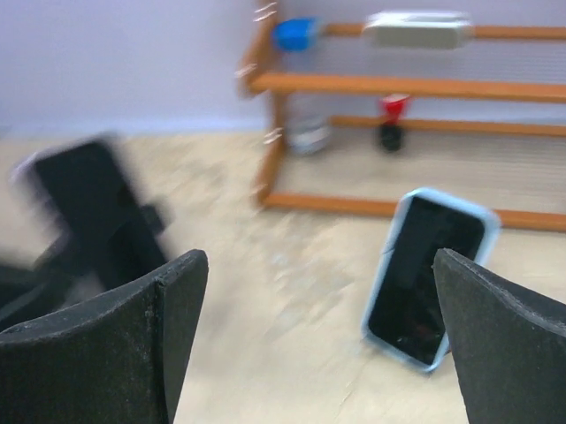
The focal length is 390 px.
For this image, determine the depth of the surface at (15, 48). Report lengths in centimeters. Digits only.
58

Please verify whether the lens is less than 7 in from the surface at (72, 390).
yes

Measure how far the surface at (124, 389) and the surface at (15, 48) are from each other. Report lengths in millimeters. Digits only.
647

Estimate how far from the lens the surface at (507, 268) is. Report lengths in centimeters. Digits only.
39

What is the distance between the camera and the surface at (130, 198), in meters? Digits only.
0.32

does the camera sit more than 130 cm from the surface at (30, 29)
no

